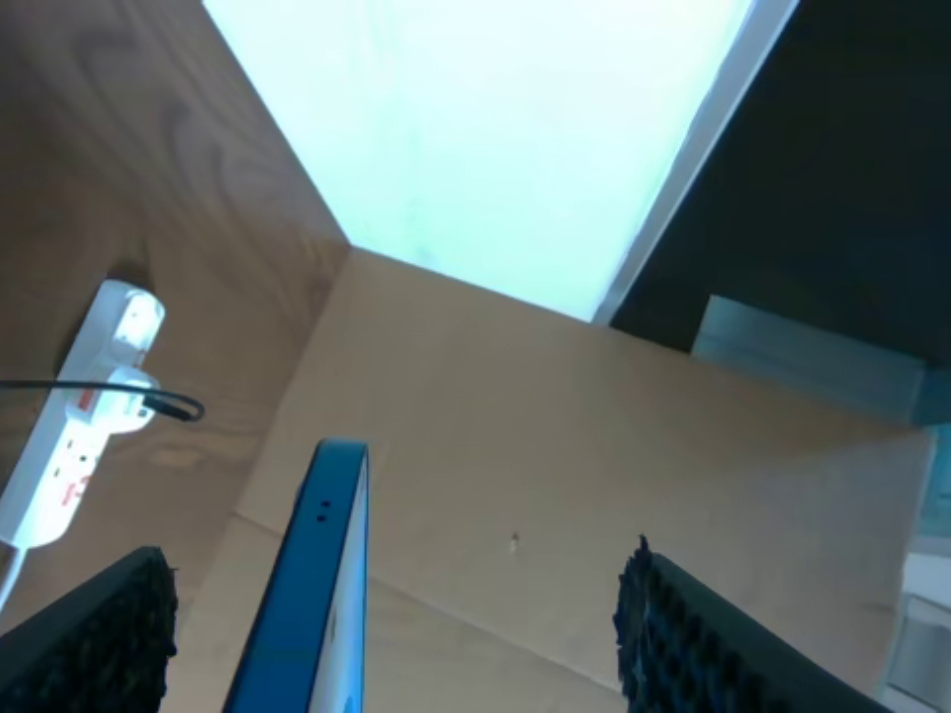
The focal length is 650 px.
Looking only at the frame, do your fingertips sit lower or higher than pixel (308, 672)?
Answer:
The fingertips are higher in the frame.
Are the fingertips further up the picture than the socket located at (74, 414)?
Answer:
No.
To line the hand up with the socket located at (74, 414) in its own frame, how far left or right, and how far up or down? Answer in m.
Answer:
It's 0.233 m left and 0.162 m down.
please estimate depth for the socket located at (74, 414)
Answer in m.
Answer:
0.450 m.
